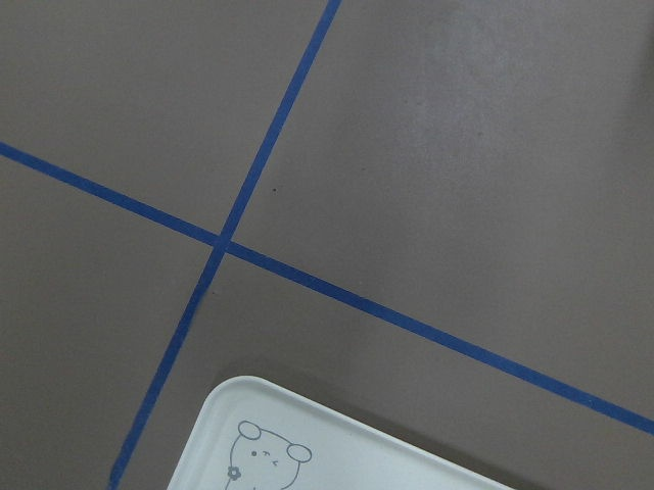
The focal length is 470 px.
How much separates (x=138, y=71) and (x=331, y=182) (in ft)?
0.623

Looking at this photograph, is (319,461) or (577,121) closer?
(319,461)

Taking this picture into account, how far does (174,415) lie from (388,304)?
7.42 inches

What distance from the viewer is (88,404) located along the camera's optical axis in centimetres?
36.9

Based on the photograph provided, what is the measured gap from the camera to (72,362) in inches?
14.70

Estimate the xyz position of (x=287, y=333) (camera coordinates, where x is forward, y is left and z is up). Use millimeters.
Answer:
(371, 31, -71)

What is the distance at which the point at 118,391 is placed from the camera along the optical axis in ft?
1.214

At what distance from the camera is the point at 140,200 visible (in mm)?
387

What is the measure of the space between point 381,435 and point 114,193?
0.938 feet

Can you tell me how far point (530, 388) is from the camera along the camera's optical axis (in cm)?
36.2

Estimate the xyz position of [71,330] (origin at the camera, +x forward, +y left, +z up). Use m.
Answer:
(0.376, 0.205, -0.070)

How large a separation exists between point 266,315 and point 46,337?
0.177 meters

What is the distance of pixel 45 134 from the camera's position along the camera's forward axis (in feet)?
1.295

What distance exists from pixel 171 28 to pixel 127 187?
0.467 ft

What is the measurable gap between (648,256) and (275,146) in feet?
1.016

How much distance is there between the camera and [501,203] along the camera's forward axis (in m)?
0.378

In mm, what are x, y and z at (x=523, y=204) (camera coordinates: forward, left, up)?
(377, -157, 31)

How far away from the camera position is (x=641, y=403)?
1.175ft

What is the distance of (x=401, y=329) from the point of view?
1.212ft
